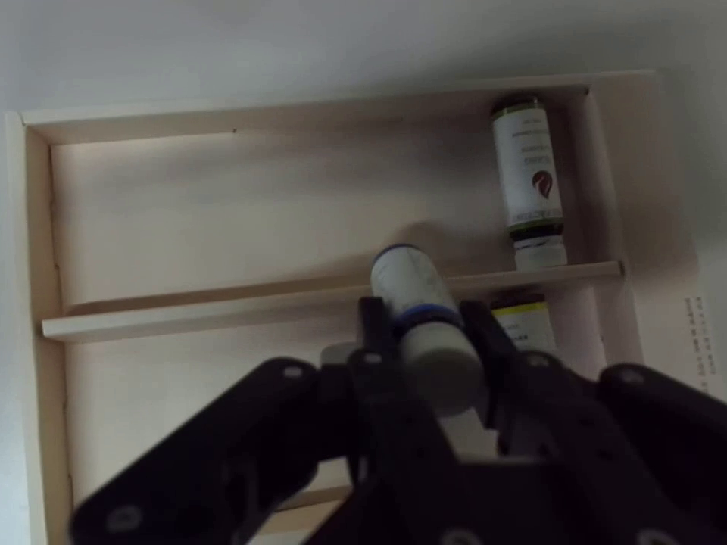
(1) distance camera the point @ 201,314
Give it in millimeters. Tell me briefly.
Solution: 215 mm, roughly.
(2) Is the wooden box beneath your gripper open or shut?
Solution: Open
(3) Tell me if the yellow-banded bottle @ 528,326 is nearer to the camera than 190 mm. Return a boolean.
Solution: false
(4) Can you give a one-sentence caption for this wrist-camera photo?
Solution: A black robotic gripper holds a small white-capped bottle over a divided wooden box.
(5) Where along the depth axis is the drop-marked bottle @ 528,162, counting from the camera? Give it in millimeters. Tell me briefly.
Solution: Approximately 251 mm.
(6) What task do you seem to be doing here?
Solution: Moving small bottles into or out of a box
